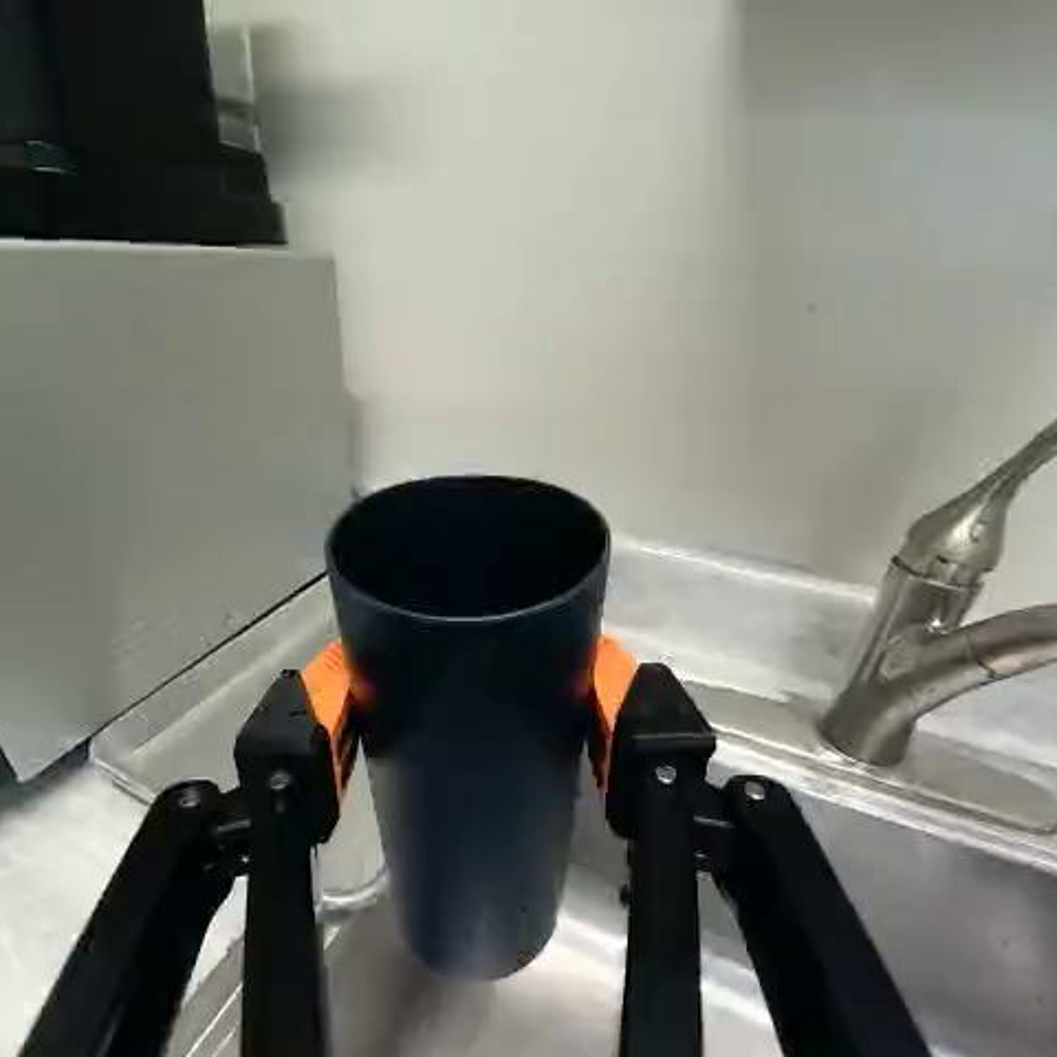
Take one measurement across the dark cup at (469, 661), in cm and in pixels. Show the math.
True size ≈ 15.3 cm
Edges: (469, 476), (469, 976)
Apparent size = 976 − 476 = 500 px
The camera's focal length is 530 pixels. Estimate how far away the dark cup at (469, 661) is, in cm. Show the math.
Distance from the camera = focal length × true size / apparent size = 530 × 15.3 / 500 = 16.2 cm
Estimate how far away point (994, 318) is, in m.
0.342
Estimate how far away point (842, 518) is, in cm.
42.9
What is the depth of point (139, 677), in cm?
37.4
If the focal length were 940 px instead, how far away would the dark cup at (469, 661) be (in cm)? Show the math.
Distance from the camera = focal length × true size / apparent size = 940 × 15.3 / 500 = 28.8 cm
